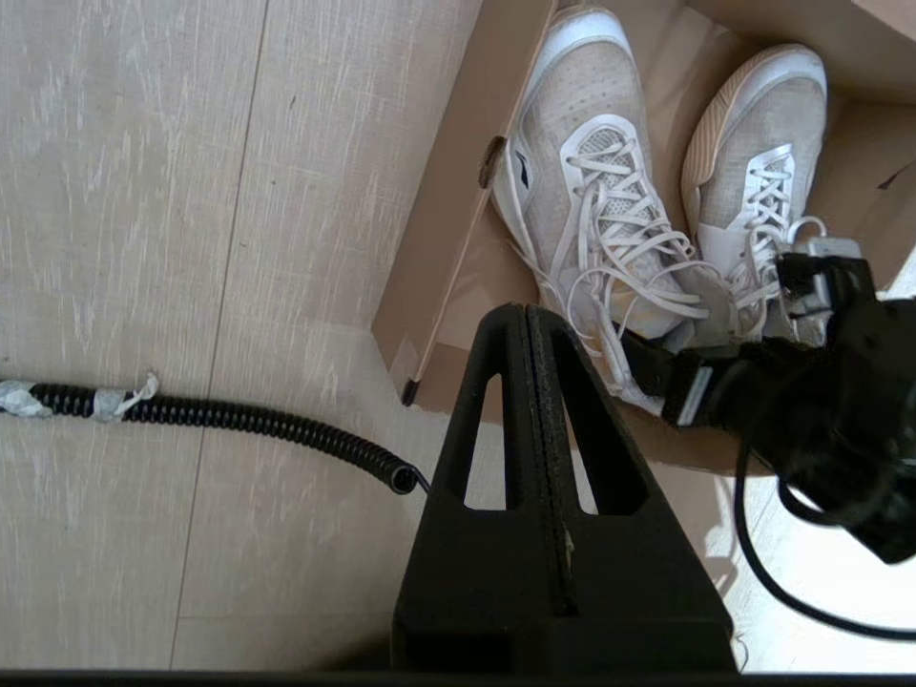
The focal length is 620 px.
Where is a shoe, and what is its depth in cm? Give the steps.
Location: (756, 144)
Edge pixels: (681, 191), (807, 193)
Span in the image = √((807 - 681)² + (193 - 191)²) = 126 px
Actual span ≈ 9.6 cm
Distance = focal length × actual span / span in the image = 620 × 9.6 / 126 = 47.2 cm
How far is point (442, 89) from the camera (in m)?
0.451
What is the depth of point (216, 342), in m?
0.477
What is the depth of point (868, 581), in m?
0.835
